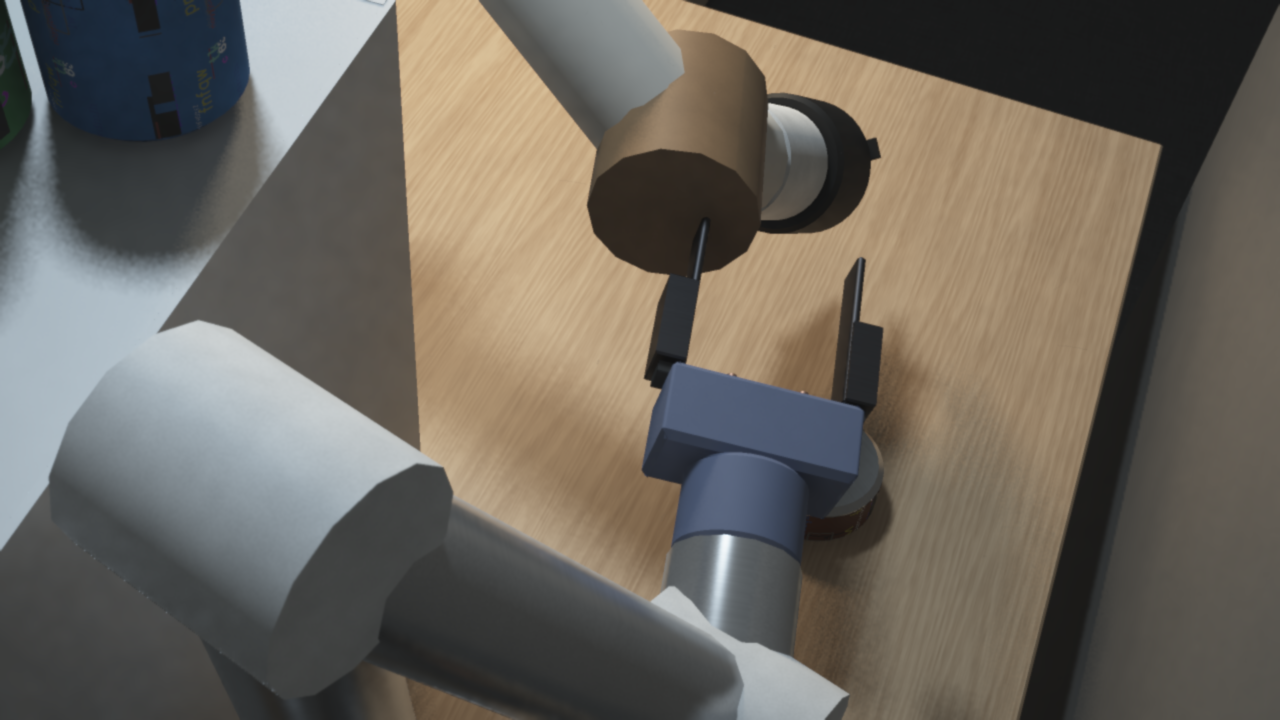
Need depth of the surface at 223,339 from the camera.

around 440mm

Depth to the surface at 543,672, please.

around 502mm

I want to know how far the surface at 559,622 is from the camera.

around 503mm

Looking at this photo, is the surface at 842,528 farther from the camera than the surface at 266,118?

yes

